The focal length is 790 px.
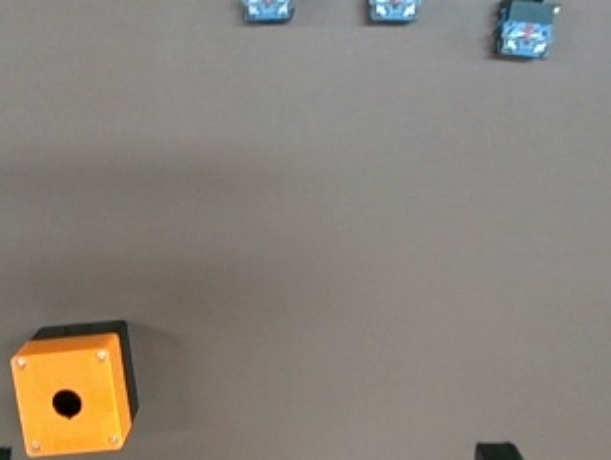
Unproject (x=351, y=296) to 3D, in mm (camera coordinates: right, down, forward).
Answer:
(35, 51, 619)

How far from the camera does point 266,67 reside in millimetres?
579

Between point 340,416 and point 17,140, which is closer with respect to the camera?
point 17,140

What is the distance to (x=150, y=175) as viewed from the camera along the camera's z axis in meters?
0.60

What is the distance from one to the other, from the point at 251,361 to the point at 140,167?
17.7 centimetres

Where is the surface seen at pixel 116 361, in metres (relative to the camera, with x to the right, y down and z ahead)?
(-0.139, 0.096, 0.580)

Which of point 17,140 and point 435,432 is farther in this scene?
point 435,432

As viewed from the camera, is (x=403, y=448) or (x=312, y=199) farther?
(x=403, y=448)

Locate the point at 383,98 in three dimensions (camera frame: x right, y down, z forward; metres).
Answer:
(0.058, -0.099, 0.584)

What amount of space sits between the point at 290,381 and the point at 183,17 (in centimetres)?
29.6

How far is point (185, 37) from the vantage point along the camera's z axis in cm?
57.4

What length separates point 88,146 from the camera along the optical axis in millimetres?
592

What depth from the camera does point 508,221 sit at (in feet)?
1.99

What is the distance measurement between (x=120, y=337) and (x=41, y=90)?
198 millimetres

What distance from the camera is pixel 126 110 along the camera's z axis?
586mm

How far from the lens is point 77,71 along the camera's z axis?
0.58 m

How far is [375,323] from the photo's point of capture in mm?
624

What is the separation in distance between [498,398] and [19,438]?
388mm

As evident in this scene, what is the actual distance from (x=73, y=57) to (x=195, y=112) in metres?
0.10

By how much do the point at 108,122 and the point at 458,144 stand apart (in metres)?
0.27

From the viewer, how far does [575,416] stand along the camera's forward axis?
641 mm
